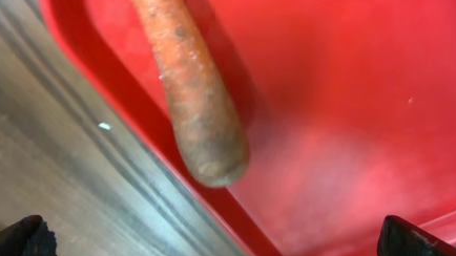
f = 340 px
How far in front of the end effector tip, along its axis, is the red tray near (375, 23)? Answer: Still 104 mm.
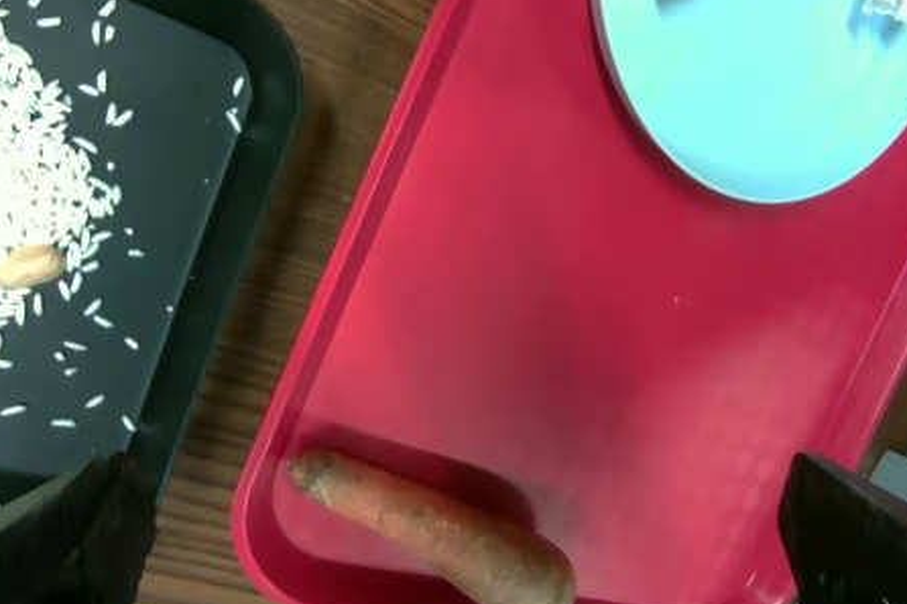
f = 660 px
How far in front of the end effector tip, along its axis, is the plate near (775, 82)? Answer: Still 211 mm.
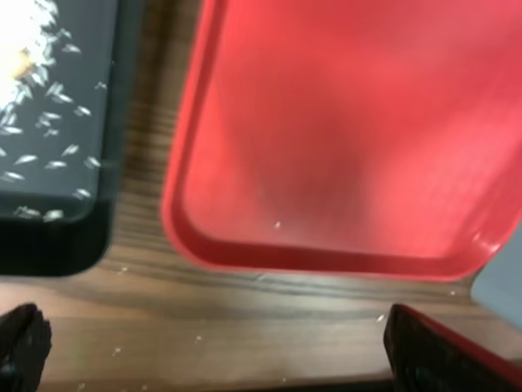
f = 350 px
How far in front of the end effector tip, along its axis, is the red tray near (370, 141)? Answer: Still 157 mm.
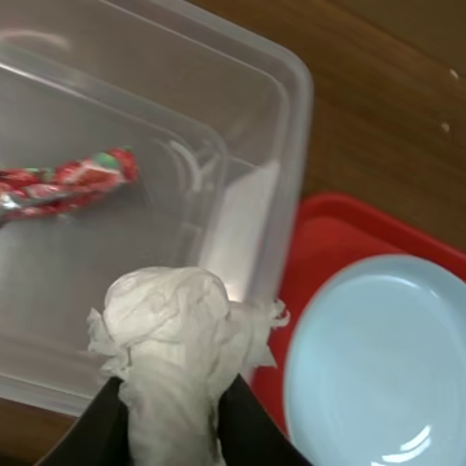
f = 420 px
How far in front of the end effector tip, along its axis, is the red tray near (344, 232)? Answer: Still 212 mm.
